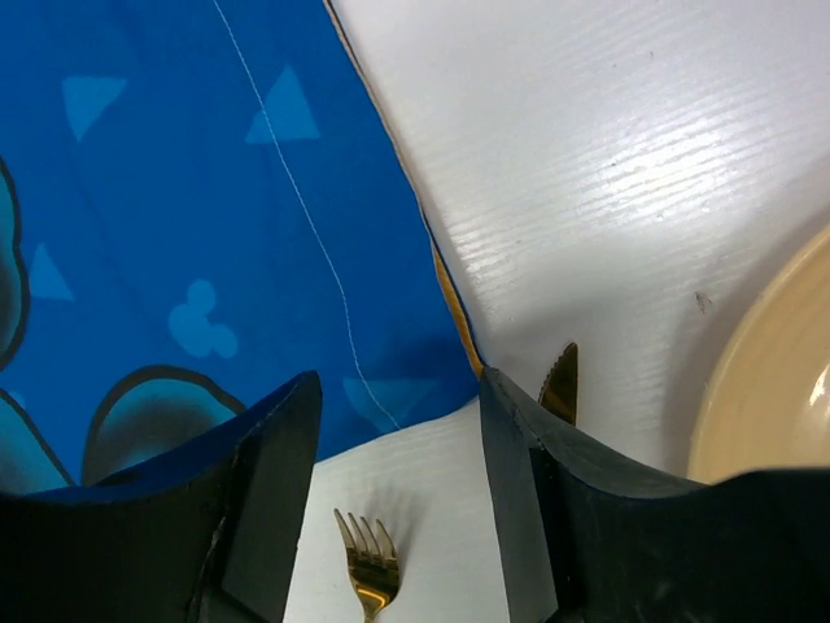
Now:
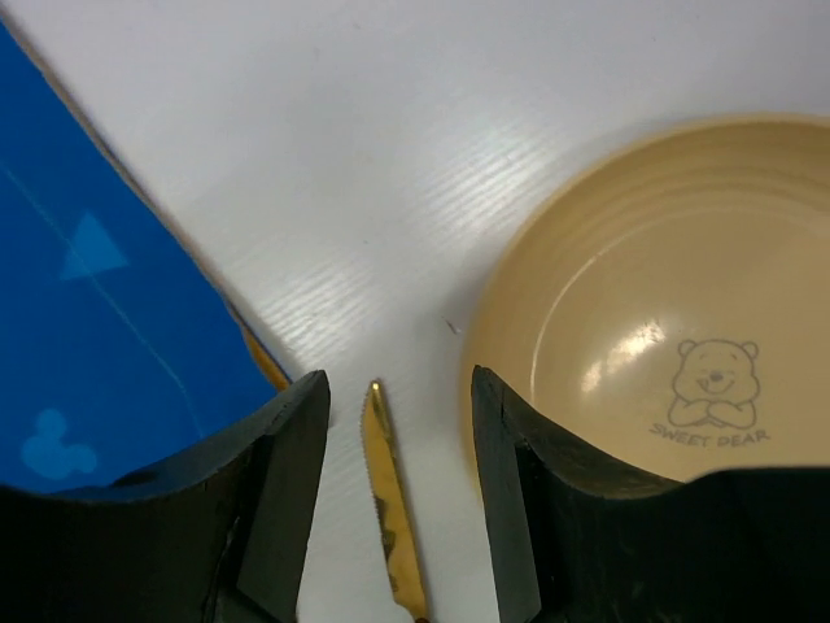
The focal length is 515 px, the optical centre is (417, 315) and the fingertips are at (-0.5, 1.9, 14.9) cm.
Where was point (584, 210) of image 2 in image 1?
out of view
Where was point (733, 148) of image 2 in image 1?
out of view
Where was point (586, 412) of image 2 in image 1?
out of view
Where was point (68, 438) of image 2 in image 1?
[214, 315]
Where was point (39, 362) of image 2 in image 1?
[203, 229]
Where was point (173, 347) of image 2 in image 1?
[345, 245]
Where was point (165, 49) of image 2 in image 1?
out of view
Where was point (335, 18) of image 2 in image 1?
out of view
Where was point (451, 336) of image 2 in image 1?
[694, 313]
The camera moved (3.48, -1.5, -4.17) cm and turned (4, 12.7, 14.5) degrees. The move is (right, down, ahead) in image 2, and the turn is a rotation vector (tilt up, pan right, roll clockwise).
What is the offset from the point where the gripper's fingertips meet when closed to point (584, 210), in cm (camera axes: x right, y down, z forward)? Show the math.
Same point in image 1: out of view, so can't triangulate
Estimated depth ≈ 20.0 cm
Right of the camera = (x - centre x) × depth / focal length = (584 - 417) × 20.0 / 515 = 6.5 cm
Down from the camera = (y - centre y) × depth / focal length = (210 - 315) × 20.0 / 515 = -4.1 cm
Offset = (right, down, depth) - fingertips = (6.5, -4.1, 20.0) - (-0.5, 1.9, 14.9) = (7.0, -6.0, 5.1) cm
Between the fingers? no
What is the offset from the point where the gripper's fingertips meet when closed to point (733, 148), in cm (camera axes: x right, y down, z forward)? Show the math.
Same point in image 1: out of view, so can't triangulate
Estimated depth ≈ 19.1 cm
Right of the camera ≈ 11.9 cm
Down from the camera ≈ -6.3 cm
Offset = (right, down, depth) - fingertips = (11.9, -6.3, 19.1) - (-0.5, 1.9, 14.9) = (12.4, -8.2, 4.2) cm
Between the fingers? no
